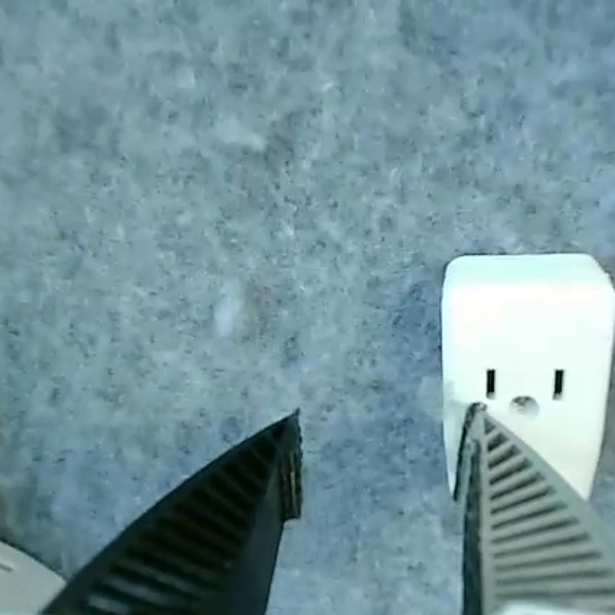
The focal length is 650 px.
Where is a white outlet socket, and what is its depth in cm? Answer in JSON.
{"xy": [527, 353], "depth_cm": 13.0}
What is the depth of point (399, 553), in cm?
16.3
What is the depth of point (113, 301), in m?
0.144
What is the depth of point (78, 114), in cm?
12.8
